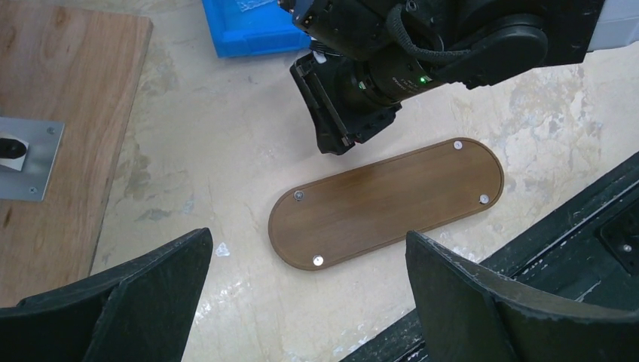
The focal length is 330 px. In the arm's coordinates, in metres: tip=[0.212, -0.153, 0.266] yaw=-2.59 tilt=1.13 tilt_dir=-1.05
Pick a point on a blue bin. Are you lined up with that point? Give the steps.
Blue bin: at (256, 32)
Spot straight below the gripper: (302, 262)
Error right in the image ≈ -0.066 m
Error up in the image ≈ 0.280 m
Image right, in the arm's axes = (cos(yaw), sin(yaw)) = (cos(-2.59), sin(-2.59)) = (-0.852, -0.524)
Image up, in the arm's axes = (-sin(yaw), cos(yaw)) = (0.524, -0.852)
Move = error right * image right + error up * image up = -0.066 * (-0.852, -0.524) + 0.280 * (0.524, -0.852) = (0.203, -0.204) m
Goal = tip + move = (0.212, -0.153) + (0.203, -0.204) = (0.415, -0.357) m
Distance to move = sqrt(0.203^2 + (-0.204)^2) = 0.288 m
Lined up (within 0.02 m)? 0.288 >= 0.02, so no
